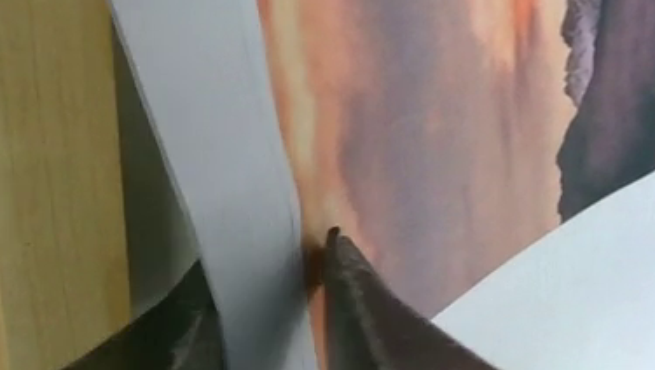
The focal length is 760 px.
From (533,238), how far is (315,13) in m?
0.099

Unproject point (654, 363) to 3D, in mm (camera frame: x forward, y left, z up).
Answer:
(273, -115, -63)

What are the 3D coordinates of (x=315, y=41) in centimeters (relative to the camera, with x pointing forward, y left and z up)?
(13.6, 0.2, 2.6)

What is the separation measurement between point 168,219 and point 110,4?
0.138 feet

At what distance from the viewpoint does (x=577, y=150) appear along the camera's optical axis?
0.665 feet

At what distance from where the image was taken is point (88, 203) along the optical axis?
11.1 centimetres

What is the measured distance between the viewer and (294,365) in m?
0.148

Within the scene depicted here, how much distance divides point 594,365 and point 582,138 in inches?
3.33

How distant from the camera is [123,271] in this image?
0.388 feet

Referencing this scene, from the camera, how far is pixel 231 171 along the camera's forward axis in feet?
0.426

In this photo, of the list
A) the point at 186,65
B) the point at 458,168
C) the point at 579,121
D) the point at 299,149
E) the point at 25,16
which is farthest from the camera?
the point at 579,121

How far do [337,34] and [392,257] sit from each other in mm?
54

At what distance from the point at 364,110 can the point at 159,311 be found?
0.204 ft

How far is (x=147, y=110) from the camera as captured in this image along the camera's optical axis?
0.122 metres

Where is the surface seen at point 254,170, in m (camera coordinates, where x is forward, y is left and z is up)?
(0.133, 0.013, 0.003)

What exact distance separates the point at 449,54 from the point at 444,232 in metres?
0.042

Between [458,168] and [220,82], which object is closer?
[220,82]

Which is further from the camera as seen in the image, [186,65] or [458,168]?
[458,168]

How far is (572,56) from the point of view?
0.188 m

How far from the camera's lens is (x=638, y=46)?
0.204m

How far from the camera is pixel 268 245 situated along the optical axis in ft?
0.455

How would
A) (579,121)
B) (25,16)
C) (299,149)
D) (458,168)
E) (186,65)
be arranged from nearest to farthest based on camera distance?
(25,16), (186,65), (299,149), (458,168), (579,121)

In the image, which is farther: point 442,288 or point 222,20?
point 442,288
